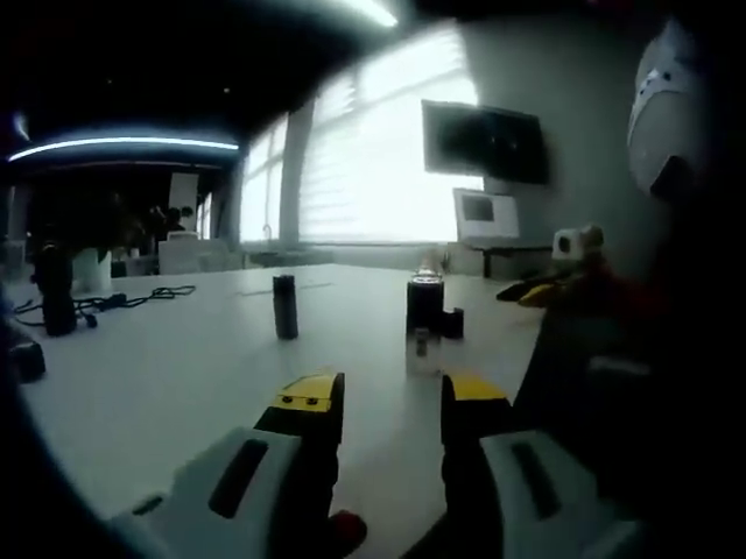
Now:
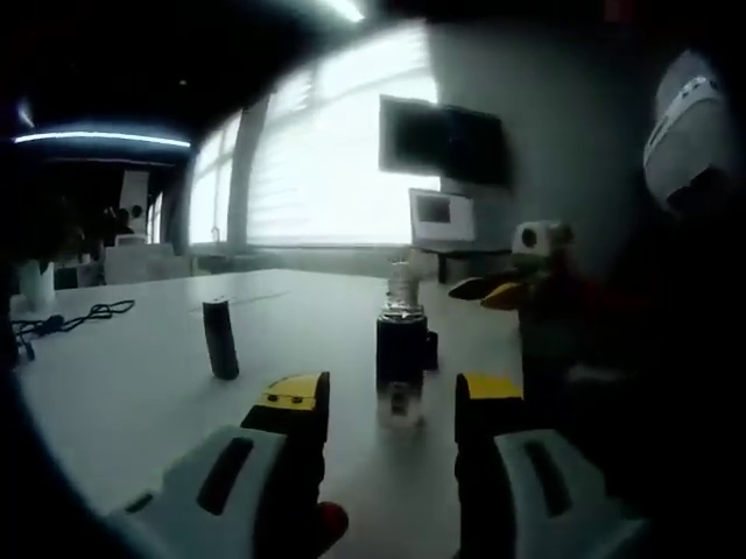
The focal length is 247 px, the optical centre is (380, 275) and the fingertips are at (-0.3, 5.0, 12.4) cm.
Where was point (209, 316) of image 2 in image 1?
[277, 287]
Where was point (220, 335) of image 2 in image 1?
[286, 303]
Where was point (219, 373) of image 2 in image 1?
[283, 334]
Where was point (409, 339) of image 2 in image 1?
[432, 304]
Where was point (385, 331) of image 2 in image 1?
[414, 301]
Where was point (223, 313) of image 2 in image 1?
[289, 285]
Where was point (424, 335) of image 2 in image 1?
[442, 303]
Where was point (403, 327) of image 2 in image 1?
[425, 292]
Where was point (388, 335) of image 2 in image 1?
[416, 301]
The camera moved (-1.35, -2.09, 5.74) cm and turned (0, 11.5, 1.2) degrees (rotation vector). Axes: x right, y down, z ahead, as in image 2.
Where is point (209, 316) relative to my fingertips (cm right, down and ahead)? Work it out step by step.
Match in image 1: (277, 287)
Lens distortion: too large to triangulate
Depth ≈ 20.2 cm
Right of the camera ≈ -17.2 cm
Down from the camera ≈ 4.1 cm
From the fingertips = (right, down, depth) - fingertips = (-17.2, 4.1, 20.2) - (-0.3, 5.0, 12.4) = (-16.9, -0.9, 7.8) cm
Would the fingertips close on that exact spot? no
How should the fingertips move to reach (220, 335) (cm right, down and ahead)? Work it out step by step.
Match in image 1: (286, 303)
Lens distortion: too large to triangulate
Depth ≈ 21.0 cm
Right of the camera ≈ -16.4 cm
Down from the camera ≈ 6.3 cm
From the fingertips = (right, down, depth) - fingertips = (-16.4, 6.3, 21.0) - (-0.3, 5.0, 12.4) = (-16.1, 1.3, 8.6) cm
Would the fingertips close on that exact spot? no
